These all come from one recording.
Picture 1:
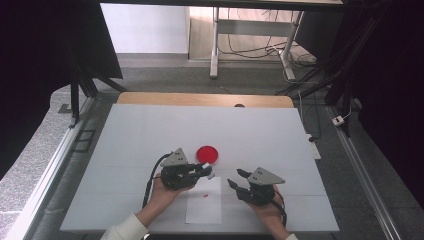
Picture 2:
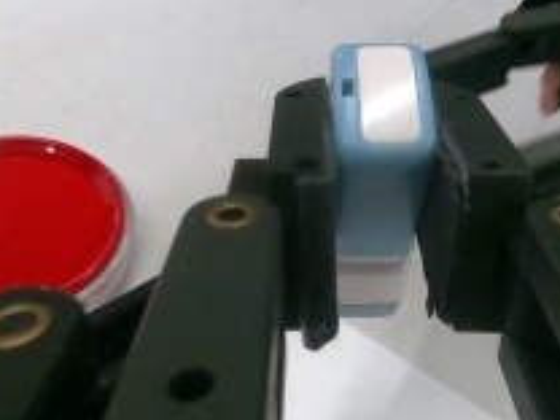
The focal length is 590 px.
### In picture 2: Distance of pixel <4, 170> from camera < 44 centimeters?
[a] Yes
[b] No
a

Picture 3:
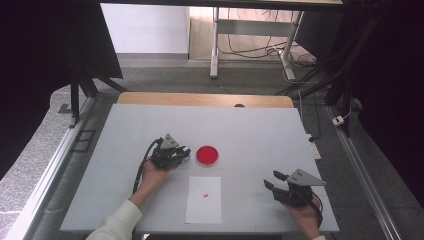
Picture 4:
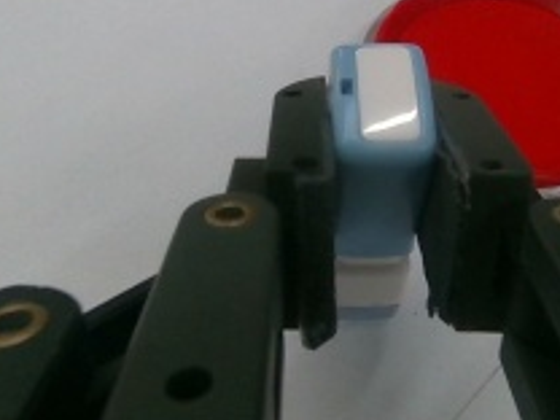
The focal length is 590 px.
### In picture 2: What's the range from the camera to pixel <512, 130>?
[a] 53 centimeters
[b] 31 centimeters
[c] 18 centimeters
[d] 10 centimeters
b

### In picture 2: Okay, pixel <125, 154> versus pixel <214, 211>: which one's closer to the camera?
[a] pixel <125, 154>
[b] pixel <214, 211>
b

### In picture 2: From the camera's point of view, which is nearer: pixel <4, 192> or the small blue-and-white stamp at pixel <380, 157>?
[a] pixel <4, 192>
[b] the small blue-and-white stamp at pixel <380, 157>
b

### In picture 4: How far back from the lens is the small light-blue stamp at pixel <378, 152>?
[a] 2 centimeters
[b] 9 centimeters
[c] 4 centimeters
b

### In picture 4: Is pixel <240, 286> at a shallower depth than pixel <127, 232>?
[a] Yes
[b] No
a

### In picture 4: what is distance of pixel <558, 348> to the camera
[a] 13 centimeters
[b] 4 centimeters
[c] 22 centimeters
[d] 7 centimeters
d

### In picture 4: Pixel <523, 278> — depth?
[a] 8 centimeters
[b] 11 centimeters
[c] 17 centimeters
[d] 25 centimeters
a

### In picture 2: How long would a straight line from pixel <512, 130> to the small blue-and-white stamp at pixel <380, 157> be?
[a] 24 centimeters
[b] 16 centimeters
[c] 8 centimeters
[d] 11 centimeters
a

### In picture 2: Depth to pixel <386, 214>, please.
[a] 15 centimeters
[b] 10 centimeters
b

